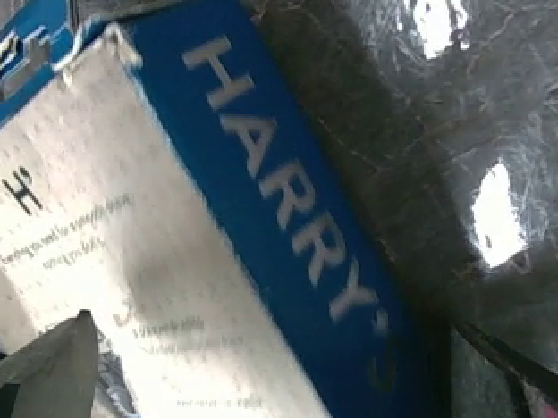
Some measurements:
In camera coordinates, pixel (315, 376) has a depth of 5.1 in.
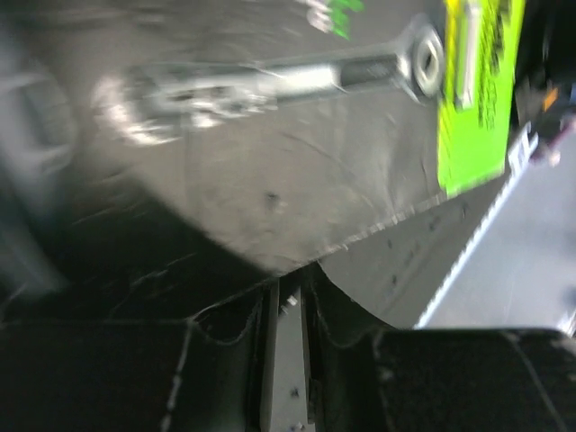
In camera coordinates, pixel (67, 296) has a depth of 2.9 in.
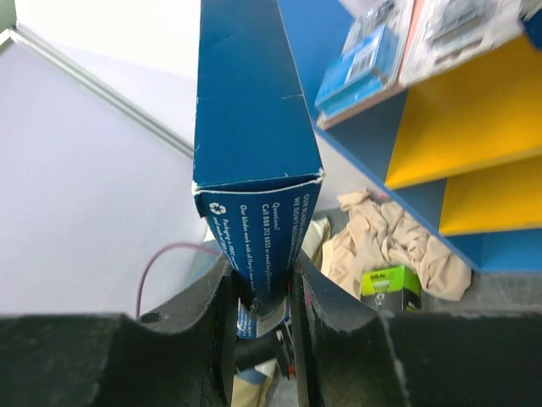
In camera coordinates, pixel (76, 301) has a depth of 32.0 in.
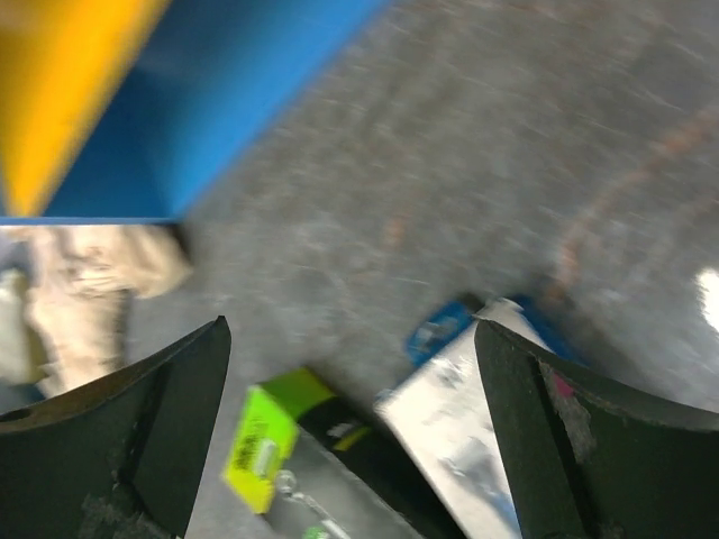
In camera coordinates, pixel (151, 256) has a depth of 16.7 in.
